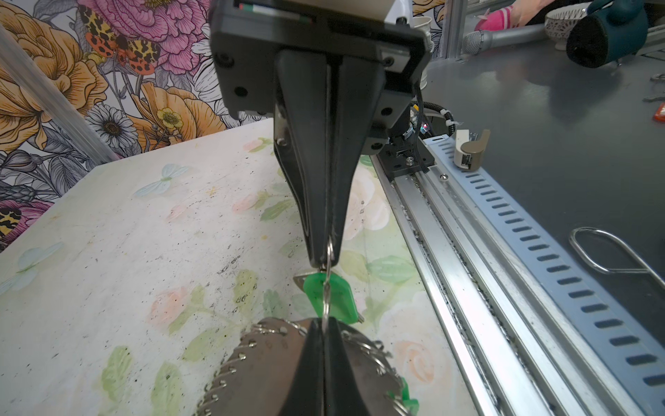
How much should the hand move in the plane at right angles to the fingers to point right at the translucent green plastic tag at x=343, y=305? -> right by 0.4 inches, then up by 0.0 inches
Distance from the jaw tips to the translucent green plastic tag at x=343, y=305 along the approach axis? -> approx. 0.5 inches
